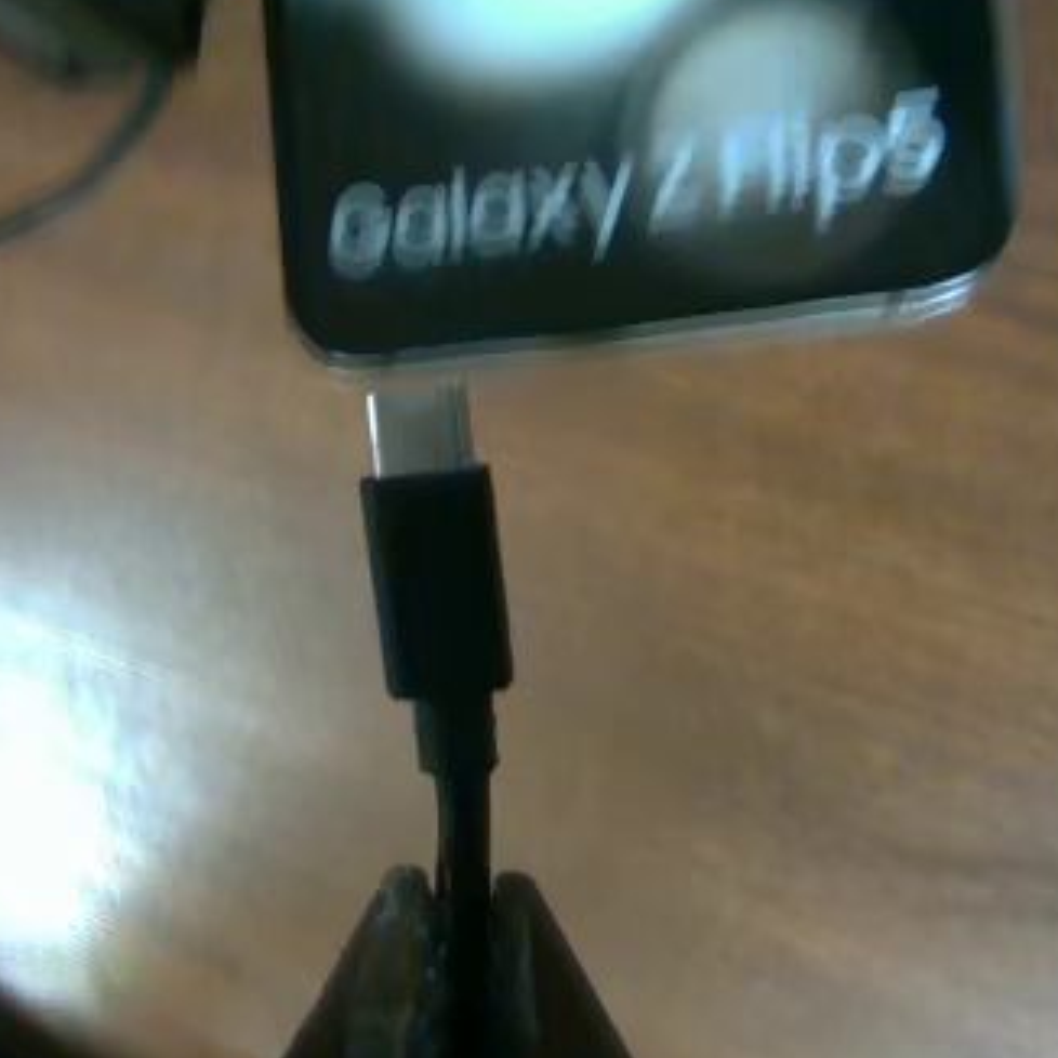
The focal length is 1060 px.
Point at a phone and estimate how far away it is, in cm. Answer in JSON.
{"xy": [631, 150], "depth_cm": 10.0}
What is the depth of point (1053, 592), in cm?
26.3
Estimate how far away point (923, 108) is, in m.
0.093
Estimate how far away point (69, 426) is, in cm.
36.0
